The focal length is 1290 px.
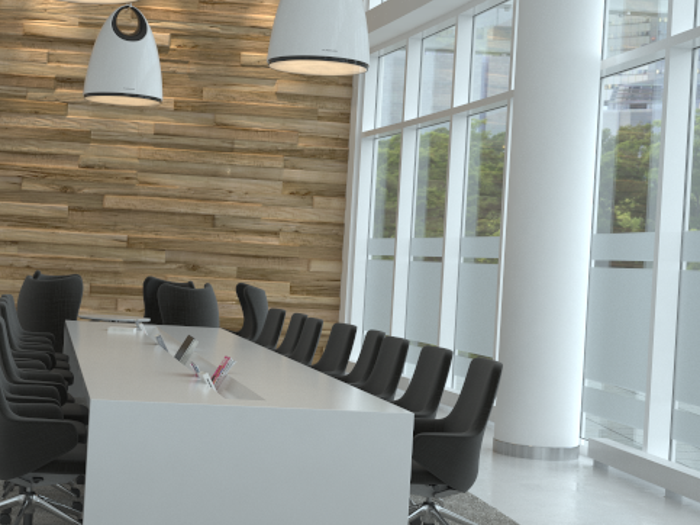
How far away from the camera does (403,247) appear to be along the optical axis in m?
15.7

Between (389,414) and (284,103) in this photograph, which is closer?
(389,414)

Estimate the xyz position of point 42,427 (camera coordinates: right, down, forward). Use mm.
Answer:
(-1395, 750, 5743)

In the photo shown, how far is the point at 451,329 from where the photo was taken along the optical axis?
1419 cm

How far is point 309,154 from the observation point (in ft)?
56.8

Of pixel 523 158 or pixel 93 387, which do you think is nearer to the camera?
pixel 93 387

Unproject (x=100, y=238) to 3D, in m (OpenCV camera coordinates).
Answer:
(-3.29, -0.32, 16.75)

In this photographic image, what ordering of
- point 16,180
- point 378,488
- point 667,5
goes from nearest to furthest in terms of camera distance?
point 378,488 < point 667,5 < point 16,180

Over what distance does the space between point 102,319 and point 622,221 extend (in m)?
6.03

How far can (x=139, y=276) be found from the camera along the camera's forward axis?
55.4 feet

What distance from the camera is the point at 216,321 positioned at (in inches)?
513

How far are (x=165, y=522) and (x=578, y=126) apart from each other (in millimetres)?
5593

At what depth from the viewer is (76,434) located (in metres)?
5.79

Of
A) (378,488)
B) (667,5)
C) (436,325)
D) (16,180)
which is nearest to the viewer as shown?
(378,488)

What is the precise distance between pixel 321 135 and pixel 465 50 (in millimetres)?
3621

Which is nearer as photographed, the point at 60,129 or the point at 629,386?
the point at 629,386

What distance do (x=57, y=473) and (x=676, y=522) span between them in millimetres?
3890

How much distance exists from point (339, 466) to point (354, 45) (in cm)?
551

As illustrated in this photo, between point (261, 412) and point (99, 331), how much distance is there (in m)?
5.08

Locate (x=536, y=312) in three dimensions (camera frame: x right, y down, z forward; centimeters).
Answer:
(144, 39, 1017)

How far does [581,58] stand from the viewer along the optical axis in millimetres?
10195

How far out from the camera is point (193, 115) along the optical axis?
17.0 metres

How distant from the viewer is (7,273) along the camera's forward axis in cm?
1654
